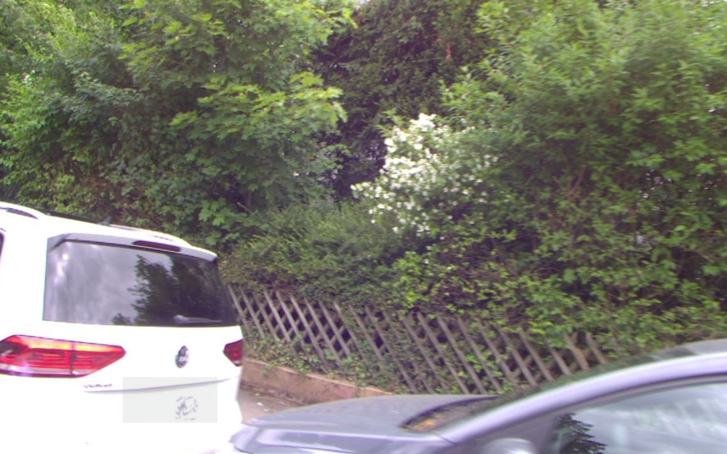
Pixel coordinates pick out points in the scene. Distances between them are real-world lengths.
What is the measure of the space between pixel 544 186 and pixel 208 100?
3.41 metres

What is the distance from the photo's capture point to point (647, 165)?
15.4 feet

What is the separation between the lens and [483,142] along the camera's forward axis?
5.40m

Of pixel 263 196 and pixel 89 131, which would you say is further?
pixel 89 131

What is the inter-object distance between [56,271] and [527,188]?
3.88 metres

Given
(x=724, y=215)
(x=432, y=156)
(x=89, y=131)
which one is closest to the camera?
(x=724, y=215)

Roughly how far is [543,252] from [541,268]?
228 mm

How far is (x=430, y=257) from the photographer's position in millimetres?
5907

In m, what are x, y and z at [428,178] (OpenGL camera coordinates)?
(0.59, 0.42, -5.75)

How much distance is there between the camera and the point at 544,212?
17.5 ft

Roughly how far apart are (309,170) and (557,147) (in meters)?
2.93

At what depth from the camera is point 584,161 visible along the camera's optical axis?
16.8 ft

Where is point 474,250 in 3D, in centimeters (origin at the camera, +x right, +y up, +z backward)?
(103, -22, -581)

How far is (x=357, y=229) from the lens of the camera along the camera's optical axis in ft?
22.9

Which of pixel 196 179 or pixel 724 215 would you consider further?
pixel 196 179

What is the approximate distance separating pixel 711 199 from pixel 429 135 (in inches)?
87.6

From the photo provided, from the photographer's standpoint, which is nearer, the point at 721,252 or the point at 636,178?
the point at 636,178

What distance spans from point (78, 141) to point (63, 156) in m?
1.21

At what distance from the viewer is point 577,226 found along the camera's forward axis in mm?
5201

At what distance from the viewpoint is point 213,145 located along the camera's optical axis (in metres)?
7.40

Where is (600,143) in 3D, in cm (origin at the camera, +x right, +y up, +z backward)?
(189, 64, -510)

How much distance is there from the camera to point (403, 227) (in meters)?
6.44

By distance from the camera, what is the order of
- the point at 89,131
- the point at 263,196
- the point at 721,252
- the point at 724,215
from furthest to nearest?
the point at 89,131, the point at 263,196, the point at 721,252, the point at 724,215
